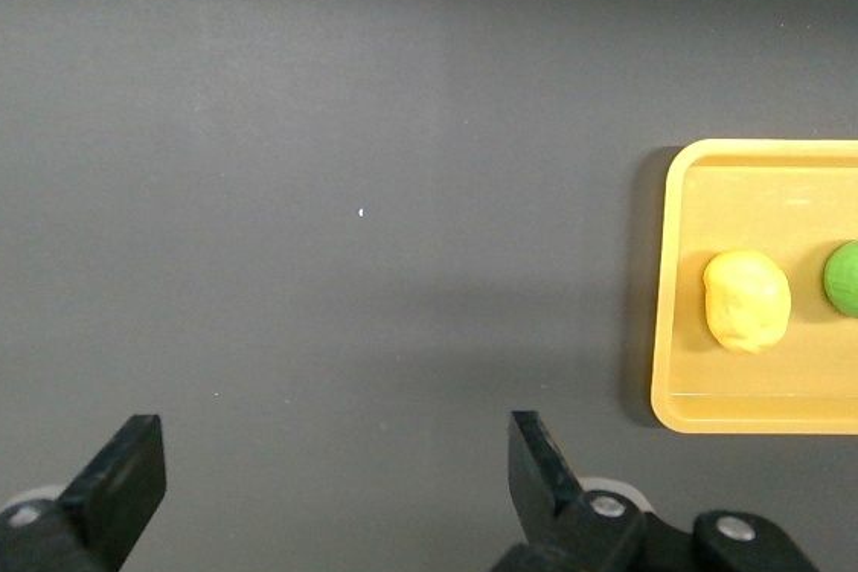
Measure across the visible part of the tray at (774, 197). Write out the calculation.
Real span ≈ 26.7 cm
Edge pixels: (754, 141), (754, 432)
Apparent span = 432 − 141 = 291 px
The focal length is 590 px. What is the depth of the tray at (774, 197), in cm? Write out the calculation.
Distance = focal length × real span ÷ apparent span = 590 × 26.7 ÷ 291 = 54.1 cm
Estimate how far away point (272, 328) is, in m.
0.556
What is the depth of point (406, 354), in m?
0.559
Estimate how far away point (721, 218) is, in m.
0.535
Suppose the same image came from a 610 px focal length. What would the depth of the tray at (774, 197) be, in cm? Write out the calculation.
Distance = focal length × real span ÷ apparent span = 610 × 26.7 ÷ 291 = 56.0 cm
